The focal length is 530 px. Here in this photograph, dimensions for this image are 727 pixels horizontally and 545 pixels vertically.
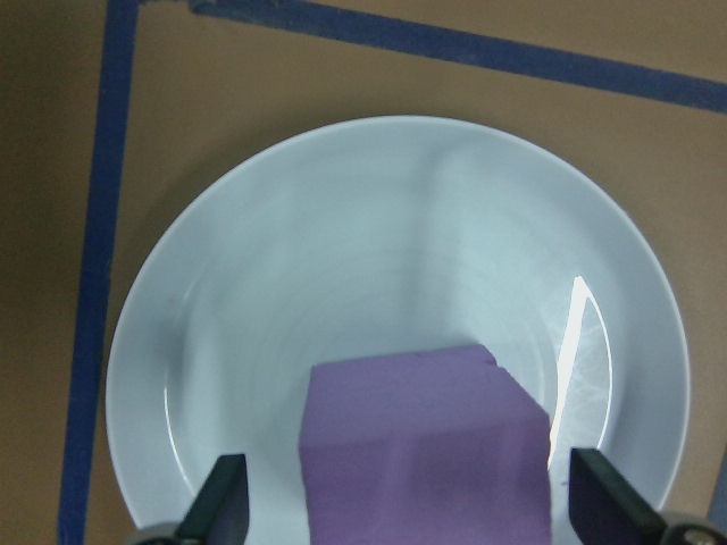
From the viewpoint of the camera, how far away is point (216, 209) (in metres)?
0.18

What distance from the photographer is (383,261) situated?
0.618ft

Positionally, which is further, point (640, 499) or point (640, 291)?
point (640, 291)

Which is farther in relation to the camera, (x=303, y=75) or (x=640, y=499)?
(x=303, y=75)

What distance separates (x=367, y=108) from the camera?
7.29 inches

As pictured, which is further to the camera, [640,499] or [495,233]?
[495,233]

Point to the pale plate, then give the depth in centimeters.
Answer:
[374, 227], 18.6 centimeters

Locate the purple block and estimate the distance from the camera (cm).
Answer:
(420, 442), 13.7 cm

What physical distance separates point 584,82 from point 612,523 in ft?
0.47

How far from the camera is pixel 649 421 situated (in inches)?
7.68

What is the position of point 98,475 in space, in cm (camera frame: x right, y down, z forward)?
(-10.2, 7.7, 19.7)

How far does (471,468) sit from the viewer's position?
13.8cm

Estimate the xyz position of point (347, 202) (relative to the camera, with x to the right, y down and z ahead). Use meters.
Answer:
(-0.007, -0.024, 0.184)

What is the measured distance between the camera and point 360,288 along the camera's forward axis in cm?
19.0

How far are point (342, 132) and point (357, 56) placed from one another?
0.03m

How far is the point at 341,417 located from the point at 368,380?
0.083 feet

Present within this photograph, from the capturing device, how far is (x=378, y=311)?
191mm

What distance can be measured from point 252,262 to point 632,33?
6.20 inches

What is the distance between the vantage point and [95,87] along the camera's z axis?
7.07 inches
